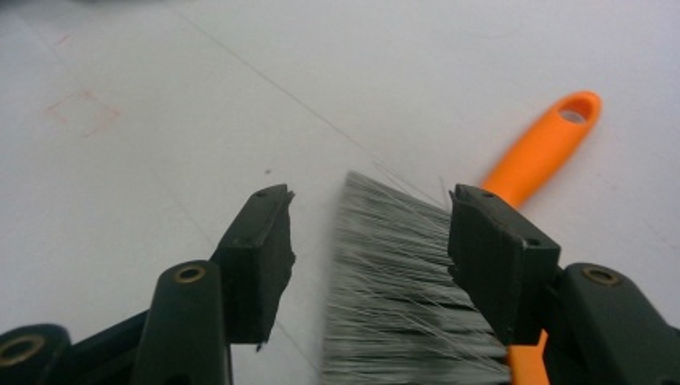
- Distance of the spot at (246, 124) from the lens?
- 20.5 cm
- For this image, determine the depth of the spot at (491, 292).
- 8.0 cm
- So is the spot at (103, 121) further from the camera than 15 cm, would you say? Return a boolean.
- true
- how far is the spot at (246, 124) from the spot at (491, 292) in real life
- 16.6 cm
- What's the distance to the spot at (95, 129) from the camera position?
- 20.6 cm
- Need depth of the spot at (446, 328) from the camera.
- 13.9 cm
